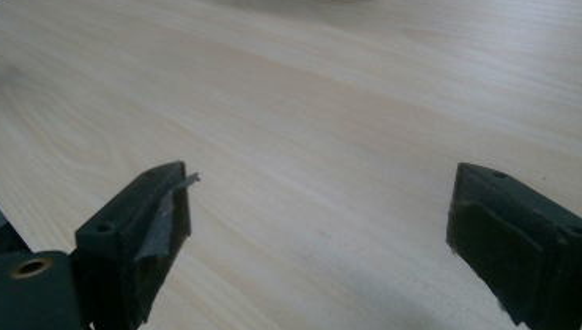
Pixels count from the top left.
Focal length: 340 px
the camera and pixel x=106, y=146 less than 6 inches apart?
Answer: No
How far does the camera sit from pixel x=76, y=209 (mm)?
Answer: 203 millimetres
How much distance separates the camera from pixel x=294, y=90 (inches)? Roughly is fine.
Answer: 9 inches
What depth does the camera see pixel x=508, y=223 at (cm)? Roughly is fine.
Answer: 8 centimetres
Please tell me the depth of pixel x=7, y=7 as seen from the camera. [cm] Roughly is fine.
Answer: 42 centimetres
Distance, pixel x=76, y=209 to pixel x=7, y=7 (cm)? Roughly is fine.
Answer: 39 centimetres
